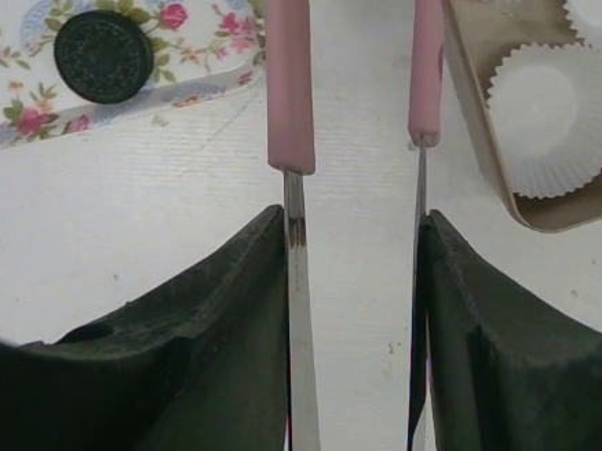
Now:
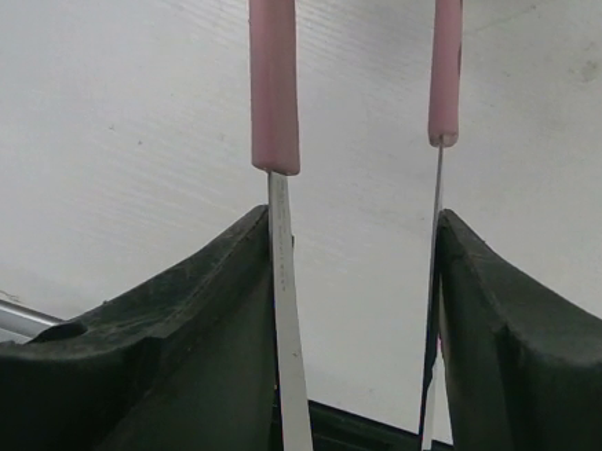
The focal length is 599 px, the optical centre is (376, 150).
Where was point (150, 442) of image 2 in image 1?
on the gripper
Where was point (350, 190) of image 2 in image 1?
hidden
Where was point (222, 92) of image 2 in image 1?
[61, 240]
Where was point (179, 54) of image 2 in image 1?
[22, 222]
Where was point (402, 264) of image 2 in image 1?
hidden
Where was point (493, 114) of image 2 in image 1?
[258, 189]
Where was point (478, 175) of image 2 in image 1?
hidden
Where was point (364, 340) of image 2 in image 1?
hidden
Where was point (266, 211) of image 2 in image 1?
on the gripper
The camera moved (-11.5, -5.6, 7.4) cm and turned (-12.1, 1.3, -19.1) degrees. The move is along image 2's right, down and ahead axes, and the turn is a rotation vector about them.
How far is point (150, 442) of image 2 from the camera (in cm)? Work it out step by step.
In image 1: it moves with the camera, so can't triangulate
Depth by eye ≈ 6.4 cm
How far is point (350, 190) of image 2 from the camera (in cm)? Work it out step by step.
In image 1: hidden, so can't triangulate
Depth by eye ≈ 27.5 cm
